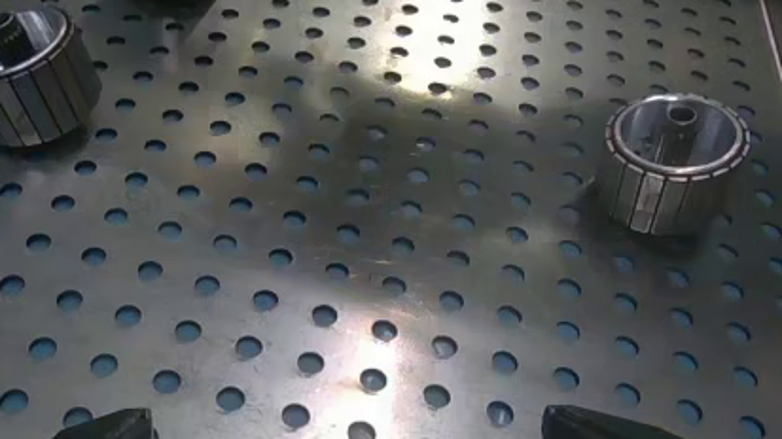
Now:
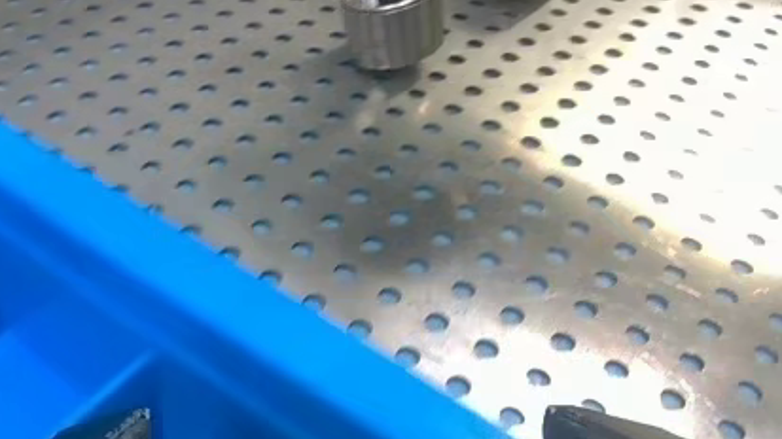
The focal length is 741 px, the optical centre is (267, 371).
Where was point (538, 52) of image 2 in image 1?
[220, 72]
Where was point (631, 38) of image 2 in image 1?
[319, 34]
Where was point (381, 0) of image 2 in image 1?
[2, 60]
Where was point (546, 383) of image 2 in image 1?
out of view
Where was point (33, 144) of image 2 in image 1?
out of view
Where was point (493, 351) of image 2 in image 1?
out of view
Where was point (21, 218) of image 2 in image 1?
out of view
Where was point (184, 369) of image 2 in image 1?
out of view
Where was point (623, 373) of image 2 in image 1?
out of view
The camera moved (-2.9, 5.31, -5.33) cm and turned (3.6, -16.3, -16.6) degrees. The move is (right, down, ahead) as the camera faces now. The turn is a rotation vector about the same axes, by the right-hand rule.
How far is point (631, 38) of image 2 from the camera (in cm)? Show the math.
Match in image 1: (319, 34)
Lens distortion: too large to triangulate
Estimated depth ≈ 29.2 cm
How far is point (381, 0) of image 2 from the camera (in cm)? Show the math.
Match in image 1: (2, 60)
Lens distortion: small
Without the rotation = (2, 60) rotated by (-3.6, 16.3, 16.6) degrees = (309, 96)
Parallax in y = 96 - 0 = 96 px
Pixels from centre = 96 - 371 = -275 px
Depth = (focal length × move down - pixels from centre × move ahead) / parallax = (741 × 5.31 - (-275) × (-5.33)) / 96 = (3934.71 - 1465.75) / 96 = 2468.96 / 96 = 25.7 cm
